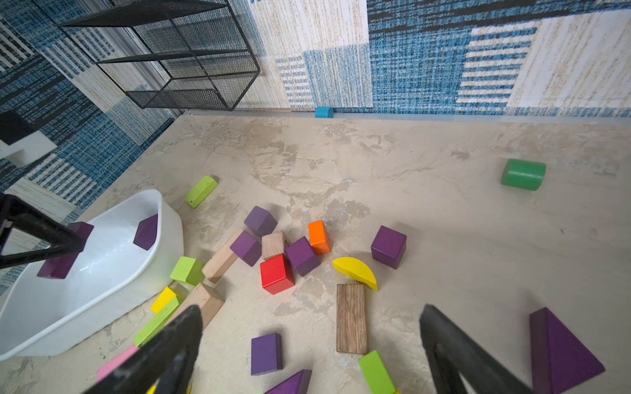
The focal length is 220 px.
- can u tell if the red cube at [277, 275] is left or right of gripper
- left
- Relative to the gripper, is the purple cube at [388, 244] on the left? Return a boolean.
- false
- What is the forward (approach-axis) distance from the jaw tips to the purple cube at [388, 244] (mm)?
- about 133 mm
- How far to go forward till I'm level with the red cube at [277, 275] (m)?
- about 0.130 m
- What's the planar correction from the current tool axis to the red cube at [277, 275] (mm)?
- left 42 mm; down 106 mm
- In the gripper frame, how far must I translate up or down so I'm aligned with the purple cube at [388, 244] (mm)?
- down 65 mm
